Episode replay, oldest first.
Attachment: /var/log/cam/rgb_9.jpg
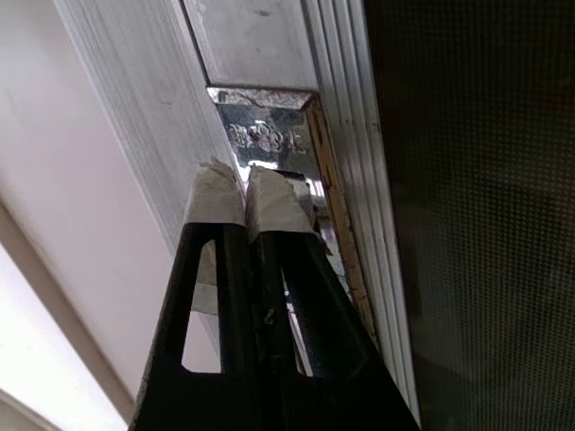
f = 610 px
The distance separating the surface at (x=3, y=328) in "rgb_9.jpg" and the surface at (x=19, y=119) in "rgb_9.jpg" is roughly seven hundred fifty-four millimetres.
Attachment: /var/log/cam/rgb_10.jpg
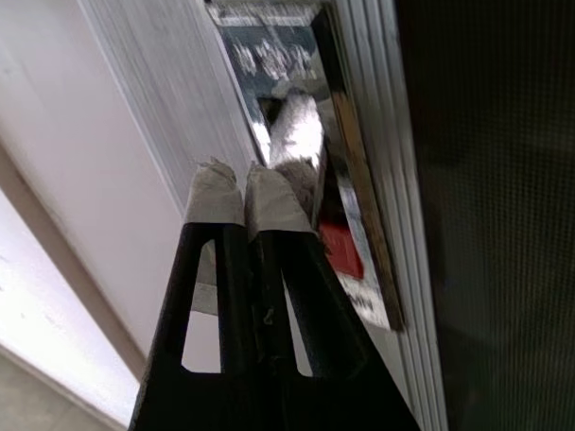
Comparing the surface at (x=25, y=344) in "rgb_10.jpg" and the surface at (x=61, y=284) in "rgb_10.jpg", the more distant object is the surface at (x=25, y=344) in "rgb_10.jpg".
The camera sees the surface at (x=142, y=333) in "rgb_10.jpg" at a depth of one thousand twenty-one millimetres.
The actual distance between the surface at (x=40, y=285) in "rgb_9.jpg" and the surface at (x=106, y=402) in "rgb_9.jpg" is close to three hundred forty-six millimetres.
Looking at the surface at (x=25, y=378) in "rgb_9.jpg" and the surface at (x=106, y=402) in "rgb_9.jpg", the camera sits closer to the surface at (x=106, y=402) in "rgb_9.jpg".
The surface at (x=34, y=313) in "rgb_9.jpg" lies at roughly one thousand six millimetres from the camera.
